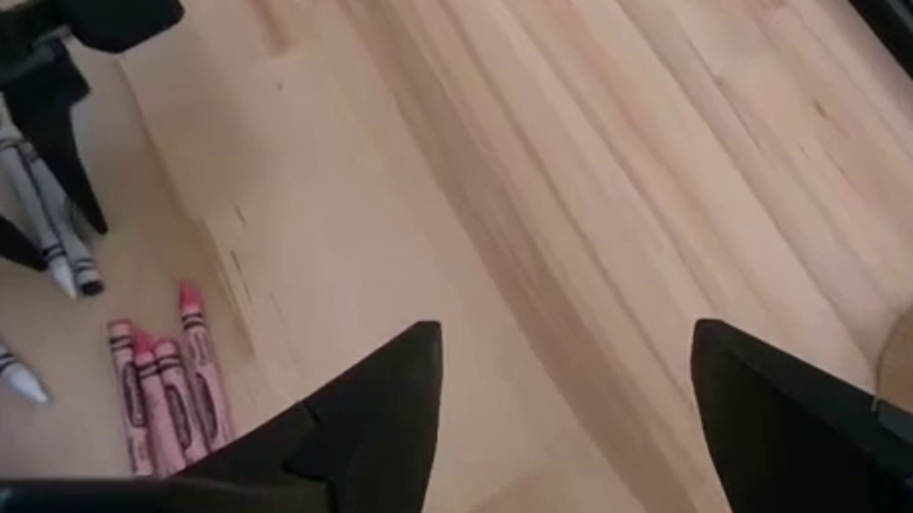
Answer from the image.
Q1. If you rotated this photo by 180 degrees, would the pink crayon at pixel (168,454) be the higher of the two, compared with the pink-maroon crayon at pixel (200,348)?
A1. yes

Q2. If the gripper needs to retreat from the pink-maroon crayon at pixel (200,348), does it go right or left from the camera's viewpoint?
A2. right

